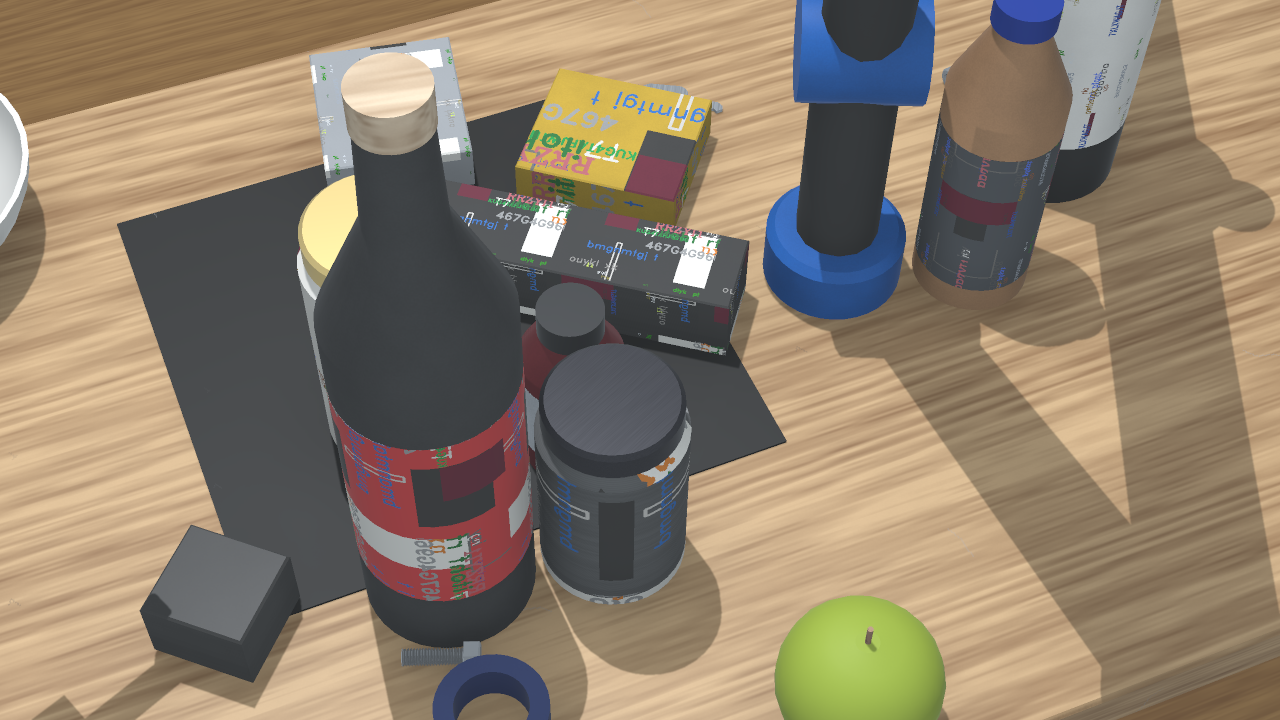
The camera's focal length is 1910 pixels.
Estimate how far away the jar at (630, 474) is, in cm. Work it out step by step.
Real size ≈ 6.2 cm
Edges: (536, 474), (688, 474)
Size in the image = 688 - 536 = 152 px
Distance = focal length · real size / size in the image = 1910 · 6.2 / 152 = 77.9 cm
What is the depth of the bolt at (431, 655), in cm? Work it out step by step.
Real size ≈ 3.5 cm
Edges: (401, 659), (481, 650)
Size in the image = √((481 - 401)² + (659 - 650)²) = 81 px
Distance = focal length · real size / size in the image = 1910 · 3.5 / 81 = 82.5 cm
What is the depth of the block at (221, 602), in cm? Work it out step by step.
Real size ≈ 5.7 cm
Edges: (157, 581), (284, 624)
Size in the image = √((284 - 157)² + (624 - 581)²) = 134 px
Distance = focal length · real size / size in the image = 1910 · 5.7 / 134 = 81.2 cm
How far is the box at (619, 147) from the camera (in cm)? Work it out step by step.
Real size ≈ 8.8 cm
Edges: (532, 129), (698, 164)
Size in the image = √((698 - 532)² + (164 - 129)²) = 170 px
Distance = focal length · real size / size in the image = 1910 · 8.8 / 170 = 98.9 cm
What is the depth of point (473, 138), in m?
1.02
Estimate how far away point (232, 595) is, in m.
0.81
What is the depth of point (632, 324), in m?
0.93
